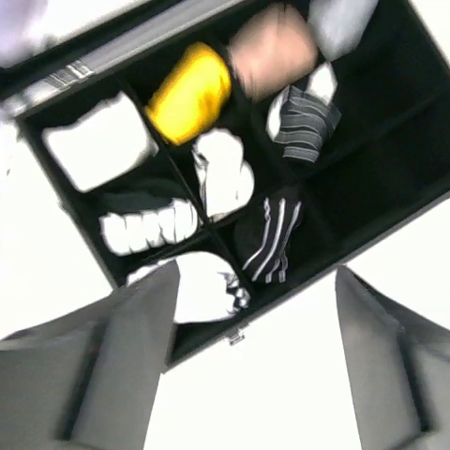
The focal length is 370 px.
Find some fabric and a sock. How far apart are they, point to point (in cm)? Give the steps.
Fabric: pixel (186, 105), depth: about 32.5 cm
Sock: pixel (226, 177), depth: about 32.7 cm
Difference in the image plane: about 7.3 cm
Depth difference = 32.7 - 32.5 = 0.2 cm
Distance = sqrt(difference in the image plane^2 + depth difference^2) = sqrt(7.3^2 + 0.2^2) = 7.3 cm
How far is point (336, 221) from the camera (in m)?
0.37
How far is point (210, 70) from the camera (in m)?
0.33
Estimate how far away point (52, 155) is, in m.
0.30
